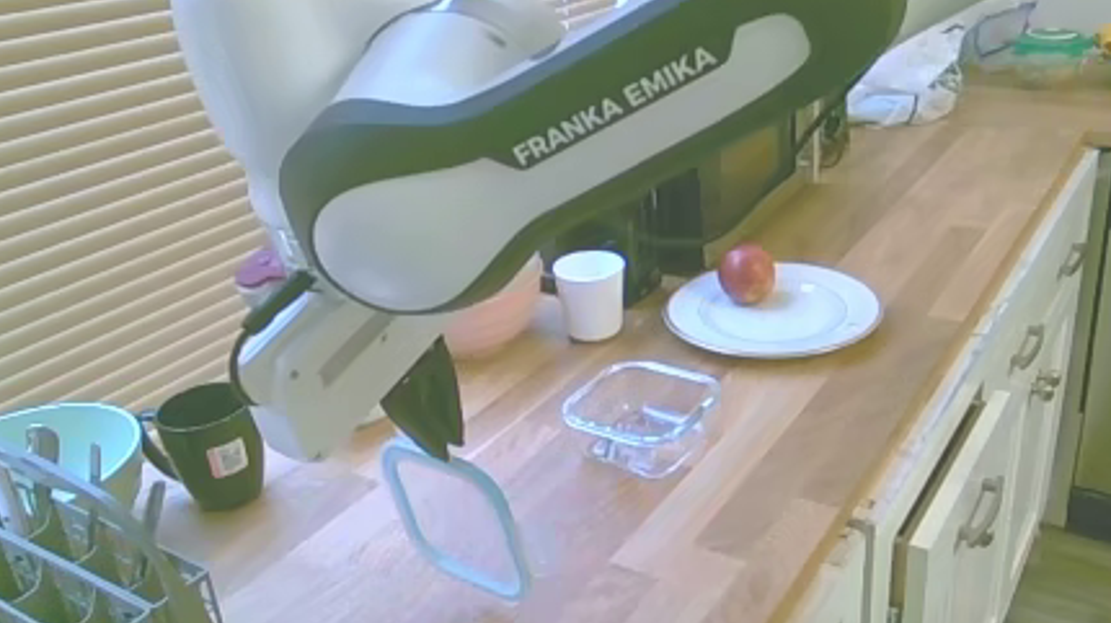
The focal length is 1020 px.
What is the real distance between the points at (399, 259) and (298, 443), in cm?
19.7
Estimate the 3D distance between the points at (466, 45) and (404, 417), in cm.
29.9
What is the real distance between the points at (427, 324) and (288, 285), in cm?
10.3
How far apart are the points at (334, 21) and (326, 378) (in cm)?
19.4
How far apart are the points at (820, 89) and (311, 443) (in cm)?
34.3
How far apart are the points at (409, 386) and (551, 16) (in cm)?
25.5
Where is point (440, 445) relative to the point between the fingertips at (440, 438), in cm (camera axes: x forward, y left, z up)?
-1.6, -0.3, -0.3
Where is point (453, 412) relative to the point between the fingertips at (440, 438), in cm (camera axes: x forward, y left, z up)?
-1.4, -1.1, 1.9
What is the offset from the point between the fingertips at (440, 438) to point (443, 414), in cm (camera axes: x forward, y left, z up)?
-2.0, -0.6, 1.7
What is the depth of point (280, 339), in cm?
52.8
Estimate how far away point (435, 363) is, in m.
0.646
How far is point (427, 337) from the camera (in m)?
0.622
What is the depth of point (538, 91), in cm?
36.4
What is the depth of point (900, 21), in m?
0.360
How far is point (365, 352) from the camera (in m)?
0.575
